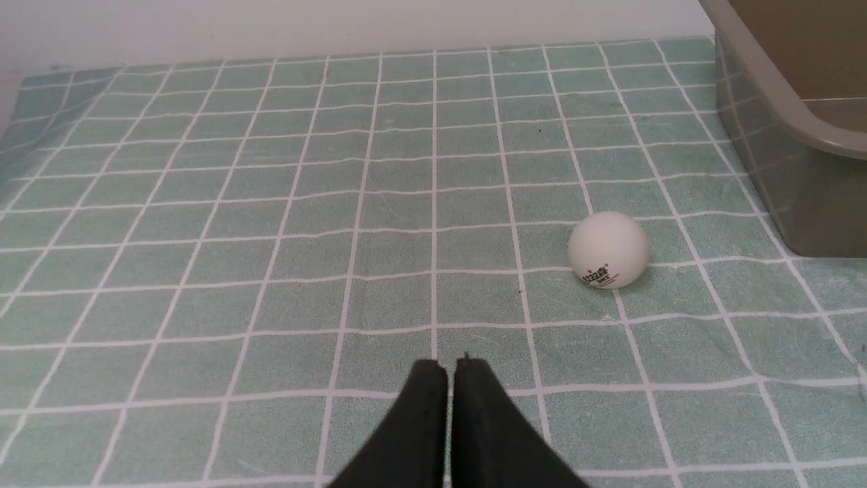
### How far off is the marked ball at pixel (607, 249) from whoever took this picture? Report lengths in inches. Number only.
11.9

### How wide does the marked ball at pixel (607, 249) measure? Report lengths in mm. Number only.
40

